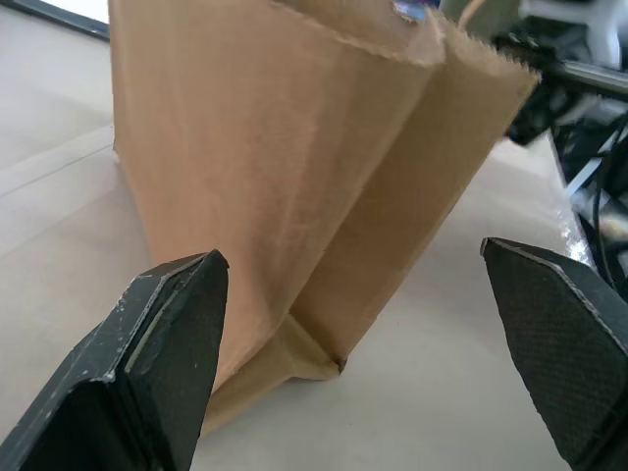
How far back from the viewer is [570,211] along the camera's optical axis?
0.384m

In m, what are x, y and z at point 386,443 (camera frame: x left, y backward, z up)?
(-0.029, -0.159, -0.085)

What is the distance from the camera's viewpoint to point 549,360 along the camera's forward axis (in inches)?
2.83

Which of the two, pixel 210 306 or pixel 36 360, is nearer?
pixel 210 306

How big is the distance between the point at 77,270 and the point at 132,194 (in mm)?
65

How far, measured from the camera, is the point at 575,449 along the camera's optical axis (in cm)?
6.4

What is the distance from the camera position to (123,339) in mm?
59

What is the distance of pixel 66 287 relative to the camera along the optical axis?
180 mm

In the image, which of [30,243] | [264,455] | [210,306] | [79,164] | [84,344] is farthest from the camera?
[79,164]

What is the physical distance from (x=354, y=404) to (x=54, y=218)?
0.189m

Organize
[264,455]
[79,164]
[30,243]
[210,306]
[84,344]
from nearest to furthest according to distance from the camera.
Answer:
[84,344] → [210,306] → [264,455] → [30,243] → [79,164]

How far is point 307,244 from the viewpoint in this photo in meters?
0.088

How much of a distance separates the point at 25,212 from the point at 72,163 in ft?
0.179

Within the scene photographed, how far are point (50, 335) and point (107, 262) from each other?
4.7cm

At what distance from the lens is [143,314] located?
0.207 feet

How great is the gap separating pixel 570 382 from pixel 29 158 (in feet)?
0.990

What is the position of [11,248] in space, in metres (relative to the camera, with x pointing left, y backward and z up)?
(0.152, -0.191, -0.006)

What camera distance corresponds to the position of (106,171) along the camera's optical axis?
0.256 m

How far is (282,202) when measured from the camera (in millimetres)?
84

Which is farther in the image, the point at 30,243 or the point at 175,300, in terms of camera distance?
the point at 30,243

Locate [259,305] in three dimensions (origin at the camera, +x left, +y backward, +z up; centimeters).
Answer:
(1.5, -10.8, -1.9)

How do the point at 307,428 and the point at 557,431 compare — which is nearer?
the point at 557,431
